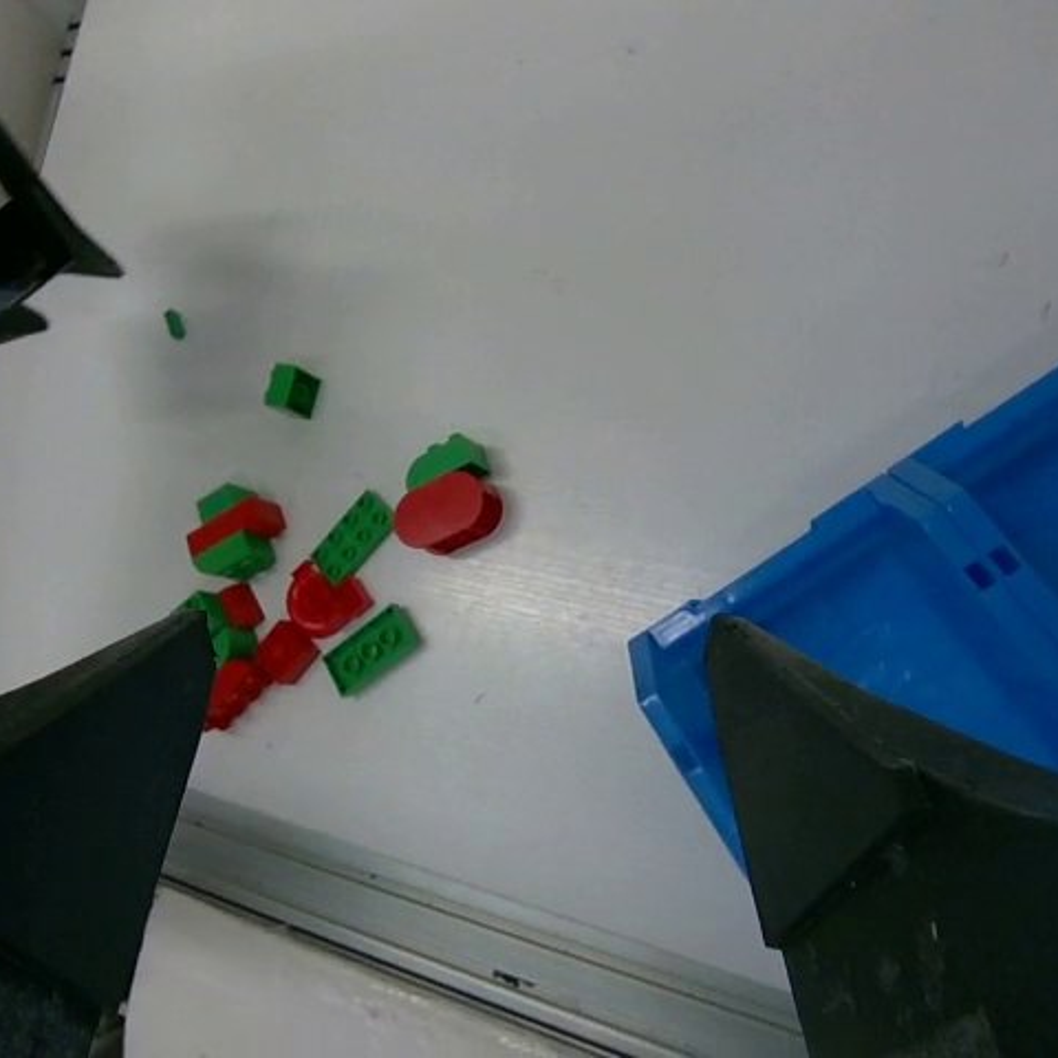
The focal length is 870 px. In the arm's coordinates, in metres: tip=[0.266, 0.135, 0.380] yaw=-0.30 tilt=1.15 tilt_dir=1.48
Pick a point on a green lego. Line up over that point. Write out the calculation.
Green lego: at (364, 527)
Going straight down, the gripper lands at: (762, 702)
Gap right in the image: about -0.250 m
Gap up in the image: about 0.116 m
Image right, in the arm's axes = (cos(yaw), sin(yaw)) = (cos(-0.30), sin(-0.30)) = (0.955, -0.296)
Image up, in the arm's axes = (-sin(yaw), cos(yaw)) = (0.296, 0.955)
Move = gap right * image right + gap up * image up = -0.250 * (0.955, -0.296) + 0.116 * (0.296, 0.955) = (-0.204, 0.185) m
Goal = tip + move = (0.266, 0.135) + (-0.204, 0.185) = (0.062, 0.320) m
Distance to move = sqrt((-0.204)^2 + 0.185^2) = 0.275 m
Lined up before the move (within 0.02 m)? 0.275 >= 0.02, so no
